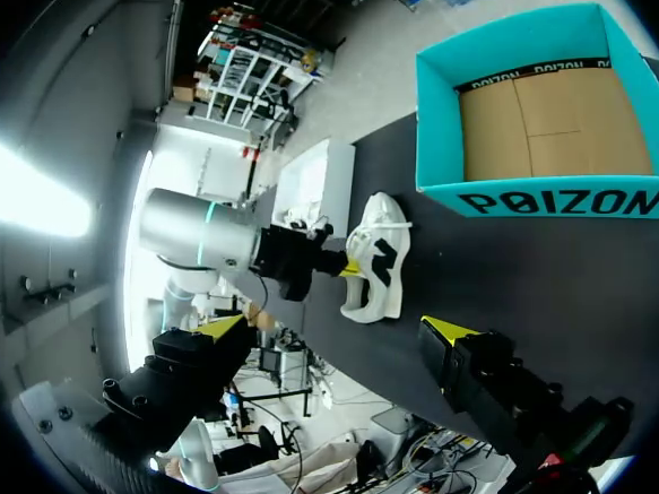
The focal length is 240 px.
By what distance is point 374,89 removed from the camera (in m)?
1.908

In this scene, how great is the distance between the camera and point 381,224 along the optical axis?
47.8 cm

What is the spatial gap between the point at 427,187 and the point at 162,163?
5.328 meters

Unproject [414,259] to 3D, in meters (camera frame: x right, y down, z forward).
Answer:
(0.177, 0.027, 0.480)

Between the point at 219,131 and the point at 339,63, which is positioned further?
the point at 219,131

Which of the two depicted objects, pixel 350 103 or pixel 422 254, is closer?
pixel 422 254

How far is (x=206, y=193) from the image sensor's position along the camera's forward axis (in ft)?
12.134

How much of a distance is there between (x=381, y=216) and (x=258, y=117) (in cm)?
529.7

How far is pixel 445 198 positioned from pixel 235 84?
4.141 m

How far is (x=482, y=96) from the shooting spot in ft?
1.112

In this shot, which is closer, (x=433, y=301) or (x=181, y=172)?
(x=433, y=301)

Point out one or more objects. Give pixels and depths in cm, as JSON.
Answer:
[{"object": "shoe", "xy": [375, 269], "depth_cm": 47.0}]

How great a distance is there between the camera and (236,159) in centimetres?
473.1

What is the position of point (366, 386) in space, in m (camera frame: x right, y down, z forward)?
(0.093, 0.359, 0.537)

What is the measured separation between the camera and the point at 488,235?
1.135 feet

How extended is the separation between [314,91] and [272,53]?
0.909 meters

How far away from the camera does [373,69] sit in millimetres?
1949

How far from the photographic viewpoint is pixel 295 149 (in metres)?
3.292
